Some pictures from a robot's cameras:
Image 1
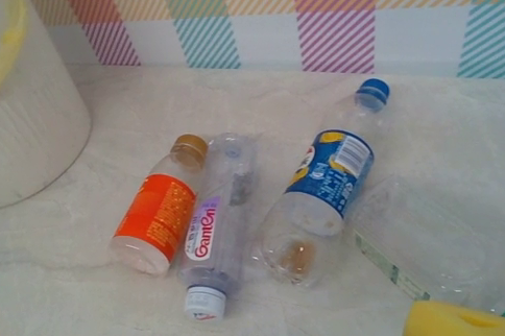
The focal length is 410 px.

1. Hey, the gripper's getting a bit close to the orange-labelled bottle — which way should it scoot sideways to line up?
left
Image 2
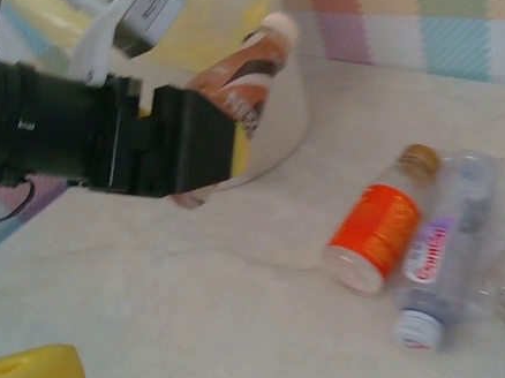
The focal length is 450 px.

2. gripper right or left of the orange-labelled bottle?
left
